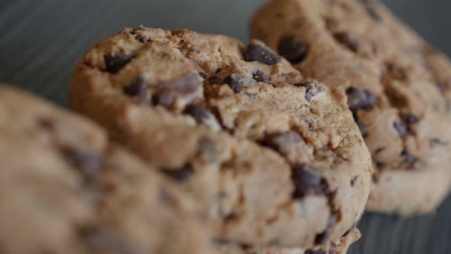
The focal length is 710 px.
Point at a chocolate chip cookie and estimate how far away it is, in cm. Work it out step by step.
Pixel: (231, 132)
Edges: (89, 50), (361, 208)
Size in pixels = sqrt((361 - 89)**2 + (208 - 50)**2) = 315 px
Real size ~ 5.9 cm
Distance = focal length * real size / size in pixels = 710 * 5.9 / 315 = 13.3 cm
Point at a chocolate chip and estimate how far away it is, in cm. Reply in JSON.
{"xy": [176, 89], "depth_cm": 13.2}
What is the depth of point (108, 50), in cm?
13.8
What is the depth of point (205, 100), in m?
0.136
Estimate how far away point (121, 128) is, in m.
0.122
